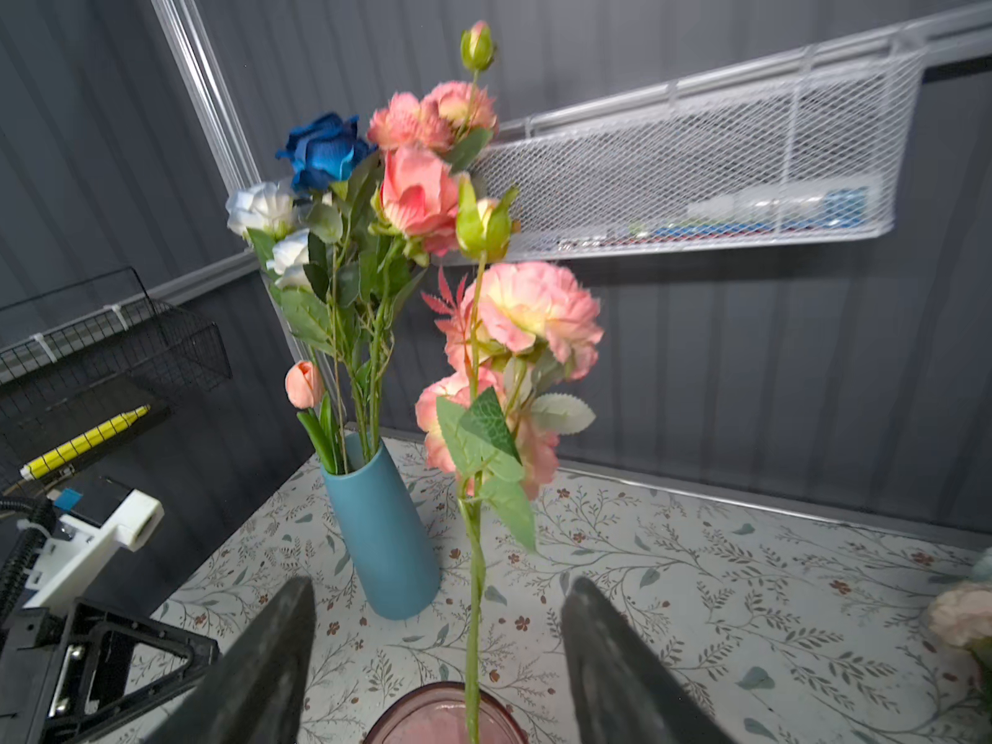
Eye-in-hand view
Input: Could you say whether the blue vase or the pink rose at x=409, y=122 is closer to the end effector tips? Tell me briefly.
Output: Looks like the pink rose.
